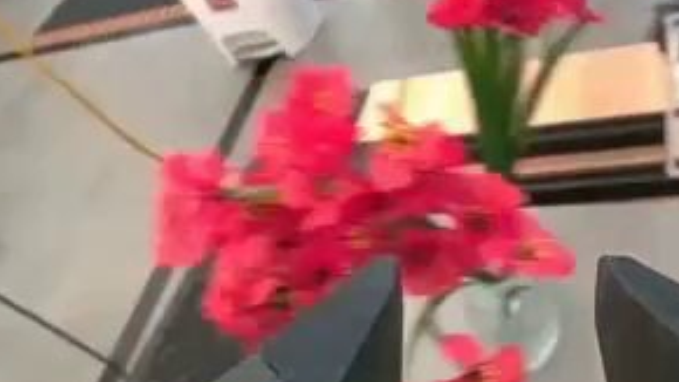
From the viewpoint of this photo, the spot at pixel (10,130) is 3.2 meters away.
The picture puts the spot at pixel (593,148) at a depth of 0.6 meters.
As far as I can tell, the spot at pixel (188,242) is 0.3 meters from the camera.
